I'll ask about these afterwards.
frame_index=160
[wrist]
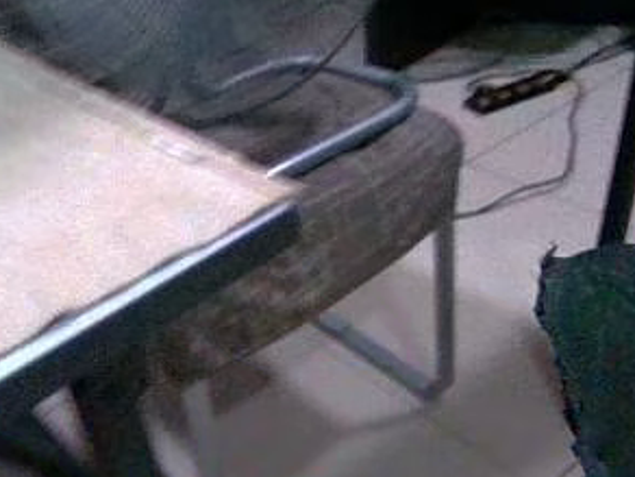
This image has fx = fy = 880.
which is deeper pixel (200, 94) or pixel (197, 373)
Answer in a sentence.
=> Pixel (200, 94) is more distant.
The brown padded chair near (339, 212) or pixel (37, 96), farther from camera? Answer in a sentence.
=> The brown padded chair near (339, 212) is more distant.
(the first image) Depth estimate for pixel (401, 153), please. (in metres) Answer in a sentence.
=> I'd say 0.877 m.
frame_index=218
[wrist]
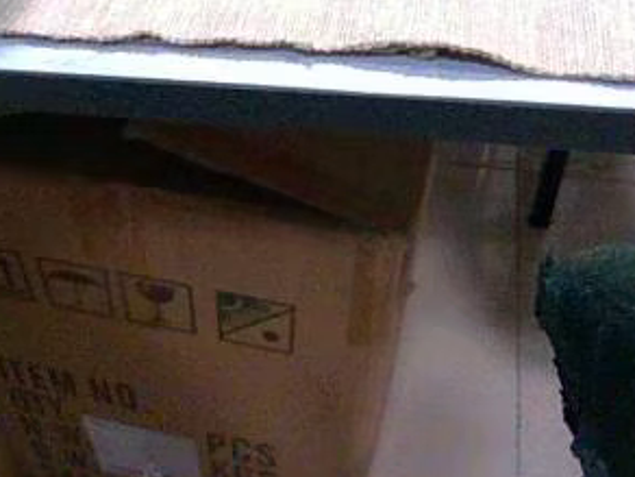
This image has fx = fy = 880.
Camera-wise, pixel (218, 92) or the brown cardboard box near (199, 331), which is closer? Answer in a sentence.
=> The nearer one is pixel (218, 92).
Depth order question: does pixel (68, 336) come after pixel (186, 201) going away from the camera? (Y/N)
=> Y.
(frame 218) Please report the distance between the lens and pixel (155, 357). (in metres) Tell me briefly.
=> Roughly 0.602 m from the viewpoint.
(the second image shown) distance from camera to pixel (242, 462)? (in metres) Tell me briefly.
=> Roughly 0.709 m from the viewpoint.
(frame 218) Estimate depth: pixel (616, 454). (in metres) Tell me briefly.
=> Looks like 0.090 m.
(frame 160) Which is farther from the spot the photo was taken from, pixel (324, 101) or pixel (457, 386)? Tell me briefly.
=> Pixel (457, 386), by depth.
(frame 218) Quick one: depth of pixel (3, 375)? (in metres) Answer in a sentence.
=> I'd say 0.684 m.
